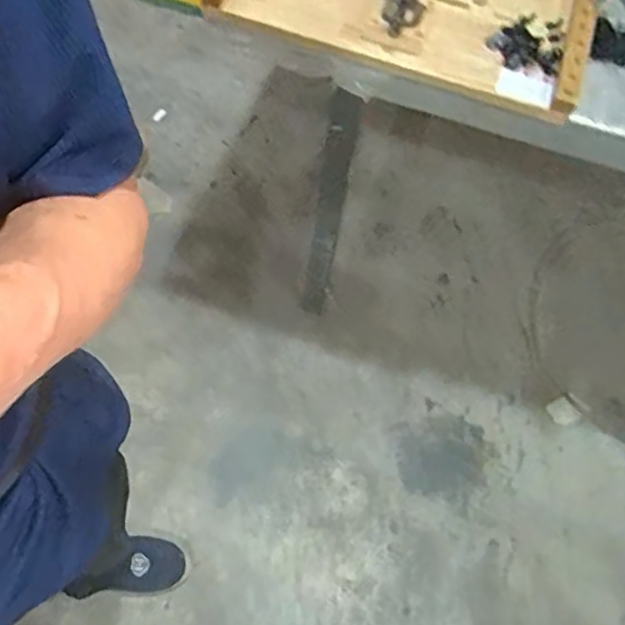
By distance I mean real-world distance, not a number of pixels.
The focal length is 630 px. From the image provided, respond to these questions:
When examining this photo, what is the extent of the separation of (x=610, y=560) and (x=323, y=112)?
1.24 meters

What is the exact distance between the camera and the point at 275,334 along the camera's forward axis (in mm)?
1512

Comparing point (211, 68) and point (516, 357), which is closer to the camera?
point (516, 357)

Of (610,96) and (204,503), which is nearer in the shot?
(610,96)

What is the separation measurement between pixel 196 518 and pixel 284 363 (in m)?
0.41

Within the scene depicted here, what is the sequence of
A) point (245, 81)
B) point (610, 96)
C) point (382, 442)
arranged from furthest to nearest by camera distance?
point (245, 81)
point (382, 442)
point (610, 96)

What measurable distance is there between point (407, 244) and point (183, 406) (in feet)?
2.44

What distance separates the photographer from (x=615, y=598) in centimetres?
125.9

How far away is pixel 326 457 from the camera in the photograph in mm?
1382

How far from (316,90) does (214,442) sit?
0.94m

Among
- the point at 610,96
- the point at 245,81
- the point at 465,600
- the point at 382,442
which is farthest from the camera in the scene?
the point at 245,81

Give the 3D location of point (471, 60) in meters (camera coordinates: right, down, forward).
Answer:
(0.221, -0.354, 0.934)

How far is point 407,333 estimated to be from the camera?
156.2 centimetres

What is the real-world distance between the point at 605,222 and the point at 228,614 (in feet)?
4.53

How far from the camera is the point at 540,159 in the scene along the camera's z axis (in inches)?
74.58

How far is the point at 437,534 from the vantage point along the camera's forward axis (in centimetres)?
131.3

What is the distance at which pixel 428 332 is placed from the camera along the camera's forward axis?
5.147ft

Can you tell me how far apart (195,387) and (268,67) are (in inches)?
36.16

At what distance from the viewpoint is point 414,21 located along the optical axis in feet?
3.02

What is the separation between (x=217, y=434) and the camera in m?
1.37

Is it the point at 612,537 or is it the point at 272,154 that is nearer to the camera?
the point at 612,537

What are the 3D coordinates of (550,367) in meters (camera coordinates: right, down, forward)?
(0.549, 0.133, 1.511)

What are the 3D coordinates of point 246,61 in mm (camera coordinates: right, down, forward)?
(-189, -684, 1769)
